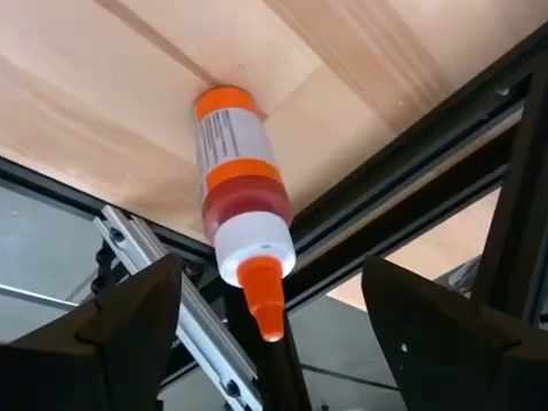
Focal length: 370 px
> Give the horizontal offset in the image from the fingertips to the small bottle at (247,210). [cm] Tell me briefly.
0.8cm left, more or less.
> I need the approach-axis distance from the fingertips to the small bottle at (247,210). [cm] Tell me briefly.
Estimated 2.9cm.
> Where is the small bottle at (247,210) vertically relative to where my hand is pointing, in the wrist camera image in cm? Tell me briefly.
Just 0.8cm up.
